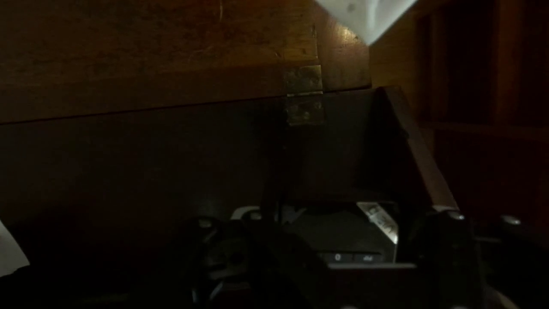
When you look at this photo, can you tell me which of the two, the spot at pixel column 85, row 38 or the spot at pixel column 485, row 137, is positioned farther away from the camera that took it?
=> the spot at pixel column 485, row 137
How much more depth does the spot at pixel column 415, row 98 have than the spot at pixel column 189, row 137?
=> ~27.8 inches
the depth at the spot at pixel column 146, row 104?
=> ~14.3 inches
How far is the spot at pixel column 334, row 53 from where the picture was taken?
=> ~14.1 inches
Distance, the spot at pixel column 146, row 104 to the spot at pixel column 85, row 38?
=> ~3.8 inches
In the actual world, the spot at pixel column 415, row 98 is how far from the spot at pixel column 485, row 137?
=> ~11.1 inches
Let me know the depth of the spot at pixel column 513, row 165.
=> ~30.8 inches
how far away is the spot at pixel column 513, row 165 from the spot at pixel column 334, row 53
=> ~27.1 inches
